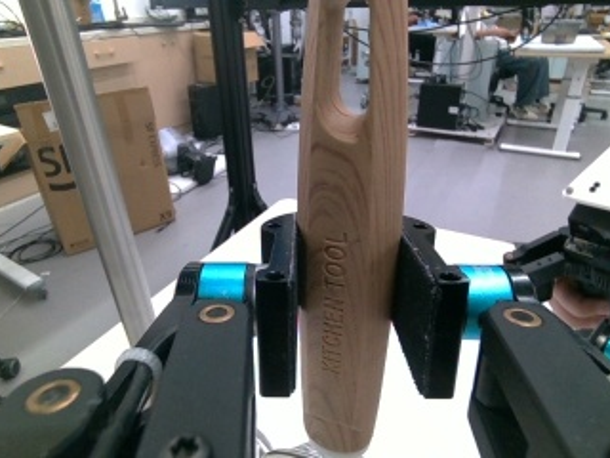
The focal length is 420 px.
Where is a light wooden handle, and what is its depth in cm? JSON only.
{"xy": [351, 144], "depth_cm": 8.4}
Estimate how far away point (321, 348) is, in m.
0.102
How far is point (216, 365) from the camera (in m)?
0.058
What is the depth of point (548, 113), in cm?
365.0
